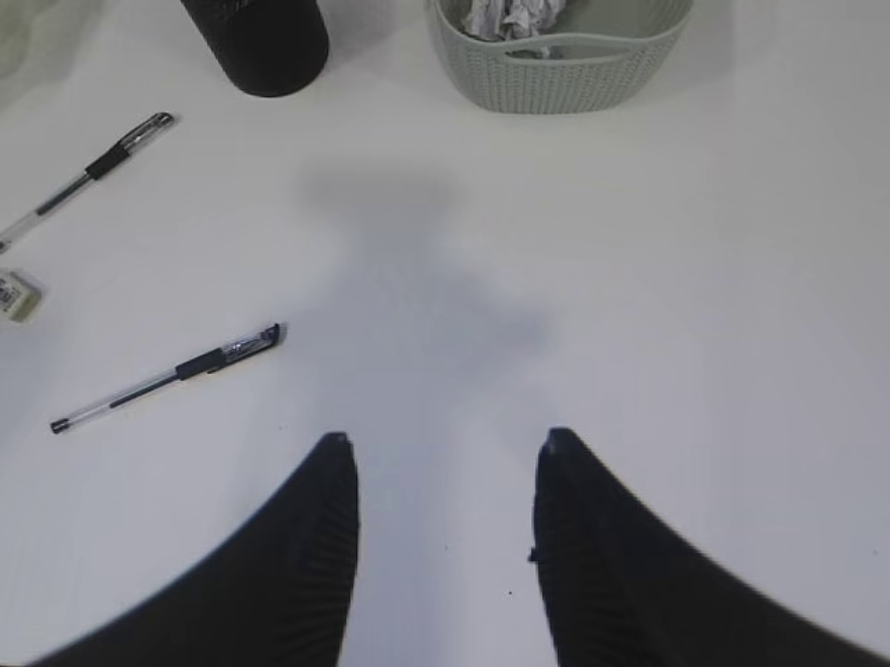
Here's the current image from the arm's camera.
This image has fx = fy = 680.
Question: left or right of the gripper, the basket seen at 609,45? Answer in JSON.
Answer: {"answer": "right"}

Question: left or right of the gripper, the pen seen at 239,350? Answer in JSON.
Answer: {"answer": "left"}

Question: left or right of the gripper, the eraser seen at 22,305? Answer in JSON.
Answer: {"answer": "left"}

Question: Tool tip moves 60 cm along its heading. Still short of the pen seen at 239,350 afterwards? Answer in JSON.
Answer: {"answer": false}

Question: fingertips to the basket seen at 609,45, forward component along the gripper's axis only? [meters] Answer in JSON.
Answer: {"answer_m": 0.304}

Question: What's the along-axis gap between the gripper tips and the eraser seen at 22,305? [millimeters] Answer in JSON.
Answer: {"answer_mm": 314}

